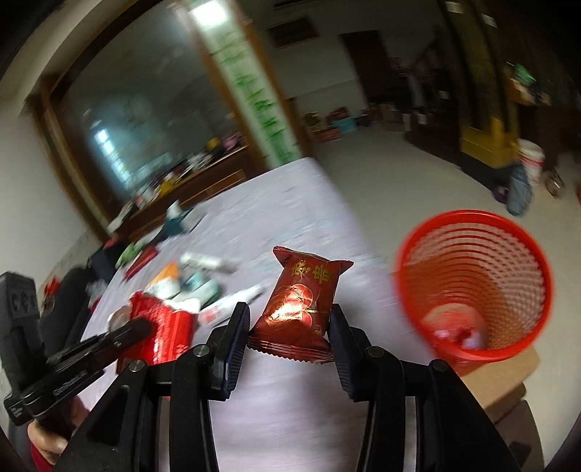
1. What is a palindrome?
A palindrome is a word or phrase that reads the same forwards and backwards.
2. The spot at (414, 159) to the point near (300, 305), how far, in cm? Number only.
261.3
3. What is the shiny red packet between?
The black gripper's fingers.
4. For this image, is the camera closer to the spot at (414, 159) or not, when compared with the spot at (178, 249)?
No.
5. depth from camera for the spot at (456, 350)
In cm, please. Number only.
13.2
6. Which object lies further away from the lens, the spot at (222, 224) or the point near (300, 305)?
spot at (222, 224)
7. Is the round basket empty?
No, something is in it.
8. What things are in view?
A black gripper holding a shiny red packet, a red basket, a table with assorted items, and a large mirror or window.
